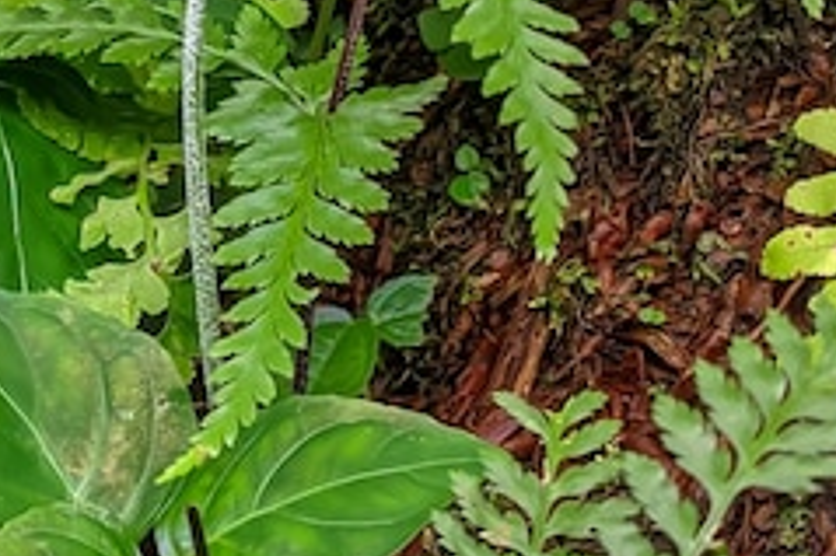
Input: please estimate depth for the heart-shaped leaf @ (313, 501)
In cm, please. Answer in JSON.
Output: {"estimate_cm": 64.9}
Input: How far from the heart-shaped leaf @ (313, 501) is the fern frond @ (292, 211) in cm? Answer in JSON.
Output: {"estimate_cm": 7.1}
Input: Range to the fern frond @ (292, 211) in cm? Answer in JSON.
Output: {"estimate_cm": 66.4}
